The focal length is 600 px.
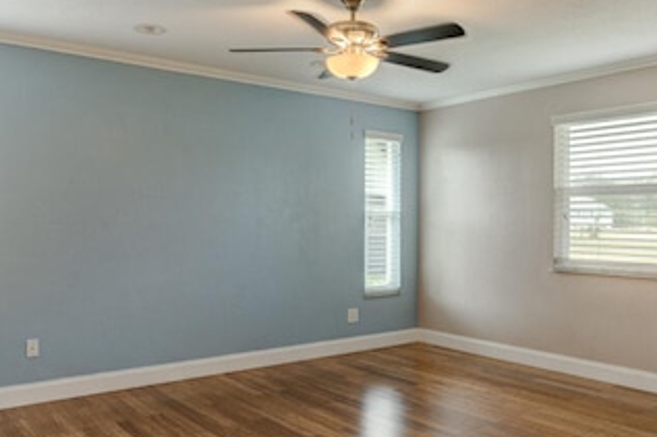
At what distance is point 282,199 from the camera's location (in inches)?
225

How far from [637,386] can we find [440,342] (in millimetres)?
2120

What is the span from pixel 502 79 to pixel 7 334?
14.9 ft

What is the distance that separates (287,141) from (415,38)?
258 cm

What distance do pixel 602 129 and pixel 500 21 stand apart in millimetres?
1768

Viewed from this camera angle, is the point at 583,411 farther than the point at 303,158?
No

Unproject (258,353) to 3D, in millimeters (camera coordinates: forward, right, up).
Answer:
(5507, -630, -1223)

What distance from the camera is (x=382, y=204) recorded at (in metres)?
6.50

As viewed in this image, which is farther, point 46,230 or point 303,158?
point 303,158

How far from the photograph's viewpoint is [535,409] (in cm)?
426

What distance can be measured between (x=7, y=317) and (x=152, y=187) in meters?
1.41

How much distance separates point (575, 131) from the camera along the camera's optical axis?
17.3ft

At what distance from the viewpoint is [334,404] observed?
4.39m

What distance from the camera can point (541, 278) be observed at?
17.9 feet

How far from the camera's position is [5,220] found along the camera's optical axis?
434 centimetres

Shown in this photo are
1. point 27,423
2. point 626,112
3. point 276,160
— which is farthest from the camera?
point 276,160

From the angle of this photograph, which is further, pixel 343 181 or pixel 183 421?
pixel 343 181

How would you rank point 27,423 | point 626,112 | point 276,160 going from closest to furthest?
point 27,423 < point 626,112 < point 276,160

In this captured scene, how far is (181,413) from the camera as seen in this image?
166 inches

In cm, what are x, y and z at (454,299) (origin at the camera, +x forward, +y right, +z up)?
(630, 134, -85)

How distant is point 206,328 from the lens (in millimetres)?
5229

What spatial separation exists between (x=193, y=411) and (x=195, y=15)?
2.68 m

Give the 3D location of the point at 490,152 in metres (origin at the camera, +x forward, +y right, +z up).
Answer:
(5.91, 1.61, 0.66)
